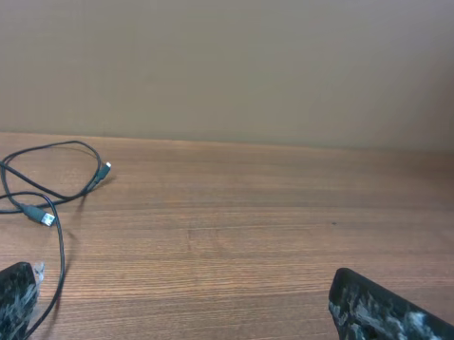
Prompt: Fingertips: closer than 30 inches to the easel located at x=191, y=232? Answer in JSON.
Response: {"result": null}

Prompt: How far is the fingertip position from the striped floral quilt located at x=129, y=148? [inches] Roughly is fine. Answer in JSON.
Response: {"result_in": null}

